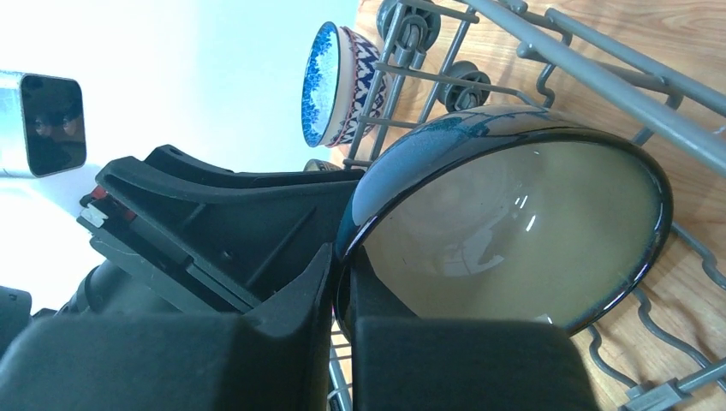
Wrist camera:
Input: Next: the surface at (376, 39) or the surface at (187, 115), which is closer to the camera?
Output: the surface at (376, 39)
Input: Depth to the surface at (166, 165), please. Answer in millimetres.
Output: roughly 195 mm
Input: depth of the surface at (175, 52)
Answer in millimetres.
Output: roughly 488 mm
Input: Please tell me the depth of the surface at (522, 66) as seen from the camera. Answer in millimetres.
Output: roughly 215 mm
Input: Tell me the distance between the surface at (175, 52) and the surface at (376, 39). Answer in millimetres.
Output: roughly 276 mm
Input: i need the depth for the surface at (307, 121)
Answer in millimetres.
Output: roughly 407 mm
